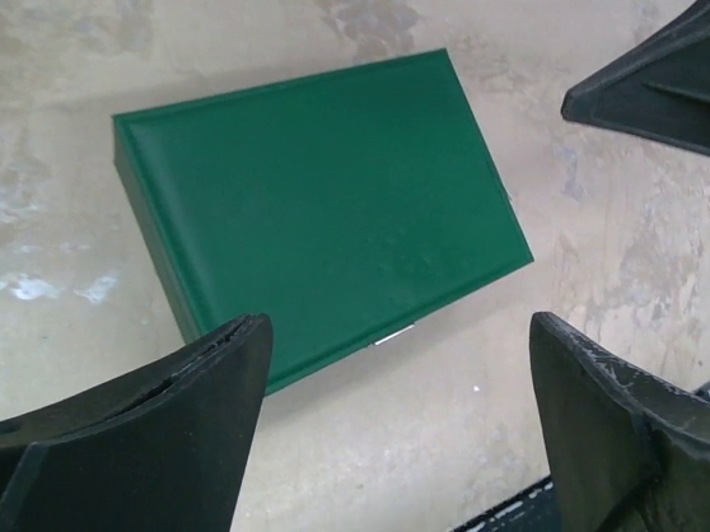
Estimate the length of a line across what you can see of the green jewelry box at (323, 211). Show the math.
True span ≈ 16.8 cm
Opposite edges: (272, 84), (375, 341)
Apparent span = √((375 − 272)² + (341 − 84)²) = 277 px
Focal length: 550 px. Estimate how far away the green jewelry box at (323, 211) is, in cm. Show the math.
Depth = focal length × true span ÷ apparent span = 550 × 16.8 ÷ 277 = 33.4 cm
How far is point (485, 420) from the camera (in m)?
0.464
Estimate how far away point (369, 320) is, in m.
0.333
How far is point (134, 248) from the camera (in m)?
0.357
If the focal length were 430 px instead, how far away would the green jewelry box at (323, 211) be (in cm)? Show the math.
Depth = focal length × true span ÷ apparent span = 430 × 16.8 ÷ 277 = 26.1 cm
